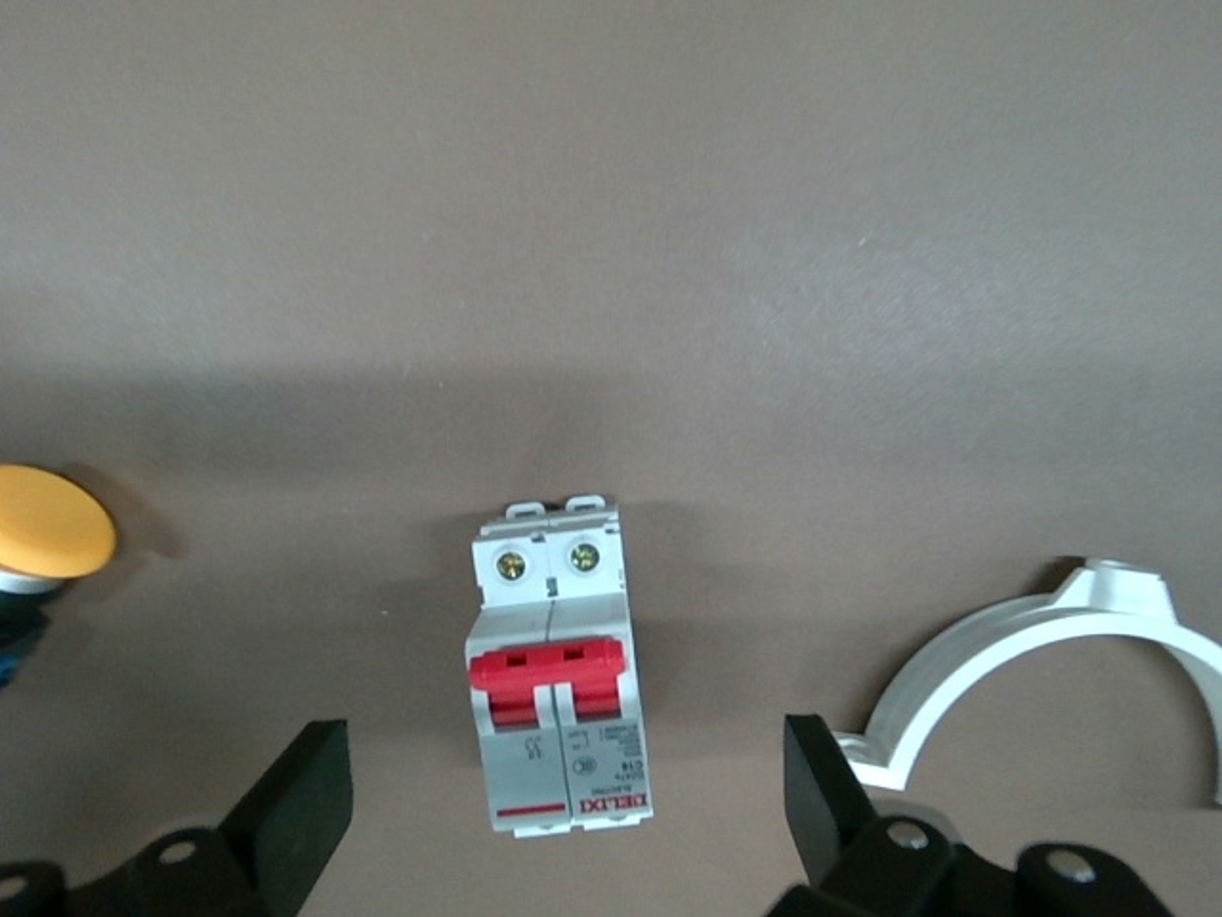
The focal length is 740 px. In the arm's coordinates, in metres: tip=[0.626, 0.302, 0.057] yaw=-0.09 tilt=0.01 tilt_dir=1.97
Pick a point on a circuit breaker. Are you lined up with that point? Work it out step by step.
Circuit breaker: pixel (558, 669)
Spot straight below the gripper: (567, 730)
Error right in the image ~ 0.000 m
Error up in the image ~ 0.020 m
Image right, in the arm's axes = (cos(yaw), sin(yaw)) = (cos(-0.09), sin(-0.09)) = (0.996, -0.090)
Image up, in the arm's axes = (-sin(yaw), cos(yaw)) = (0.090, 0.996)
Move = error right * image right + error up * image up = 0.000 * (0.996, -0.090) + 0.020 * (0.090, 0.996) = (0.002, 0.020) m
Goal = tip + move = (0.626, 0.302) + (0.002, 0.020) = (0.628, 0.322) m
Distance to move = sqrt(0.002**2 + 0.020**2) = 0.02010 m
Lined up (within 0.02 m)? 0.02010 >= 0.02, so no
